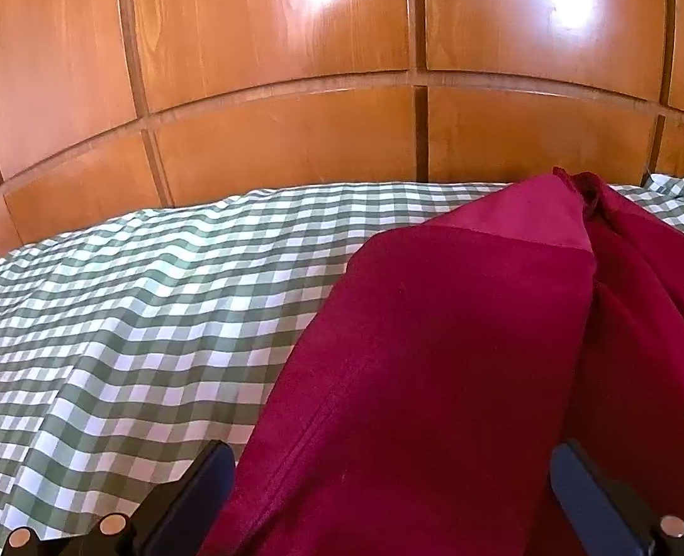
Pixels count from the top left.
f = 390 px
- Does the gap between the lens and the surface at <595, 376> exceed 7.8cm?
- Yes
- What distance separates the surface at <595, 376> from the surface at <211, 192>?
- 52.2cm
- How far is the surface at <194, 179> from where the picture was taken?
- 52.6cm
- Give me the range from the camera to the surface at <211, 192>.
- 53.7cm
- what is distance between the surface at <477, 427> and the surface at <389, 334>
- 6.2cm
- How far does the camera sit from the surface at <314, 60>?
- 43.9cm
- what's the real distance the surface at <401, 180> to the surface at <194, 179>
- 29.6cm
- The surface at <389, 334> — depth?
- 18.4cm
